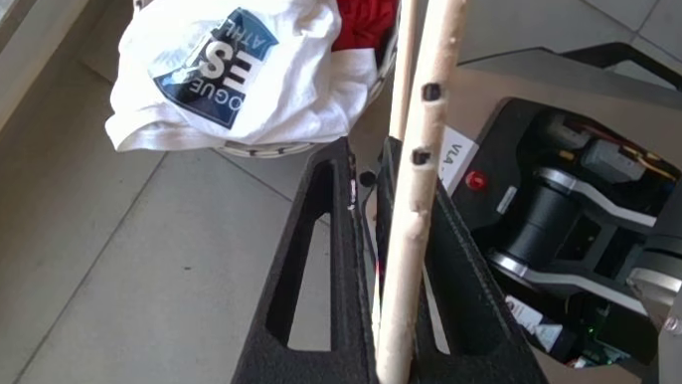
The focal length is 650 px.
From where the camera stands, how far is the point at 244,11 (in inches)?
28.73

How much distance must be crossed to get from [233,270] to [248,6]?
0.55m

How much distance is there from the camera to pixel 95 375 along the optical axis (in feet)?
3.70

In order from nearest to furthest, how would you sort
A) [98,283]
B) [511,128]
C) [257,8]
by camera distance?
[257,8] → [511,128] → [98,283]

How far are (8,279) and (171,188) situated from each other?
1.077ft

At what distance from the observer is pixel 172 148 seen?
2.539 feet

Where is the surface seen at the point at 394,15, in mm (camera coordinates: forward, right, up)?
(837, 66, 227)

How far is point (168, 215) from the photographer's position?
113.8 cm

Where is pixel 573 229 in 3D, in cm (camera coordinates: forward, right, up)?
(97.2, 33.8, -5.4)

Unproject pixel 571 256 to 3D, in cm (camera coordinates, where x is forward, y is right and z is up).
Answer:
(98.3, 33.9, -9.5)

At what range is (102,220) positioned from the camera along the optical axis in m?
1.13

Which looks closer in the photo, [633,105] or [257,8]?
[257,8]

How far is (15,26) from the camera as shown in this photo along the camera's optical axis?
2.935 ft

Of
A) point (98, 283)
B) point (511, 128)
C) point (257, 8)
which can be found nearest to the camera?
point (257, 8)

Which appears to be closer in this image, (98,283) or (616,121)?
(616,121)

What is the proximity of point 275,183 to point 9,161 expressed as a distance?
47.4cm

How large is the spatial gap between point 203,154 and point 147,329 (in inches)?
12.79

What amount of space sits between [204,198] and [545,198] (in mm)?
569

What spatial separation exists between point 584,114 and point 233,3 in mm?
519

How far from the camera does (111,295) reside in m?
1.13

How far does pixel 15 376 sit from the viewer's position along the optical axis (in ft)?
3.66

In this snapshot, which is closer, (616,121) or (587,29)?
(616,121)

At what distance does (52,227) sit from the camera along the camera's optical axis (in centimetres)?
112.4
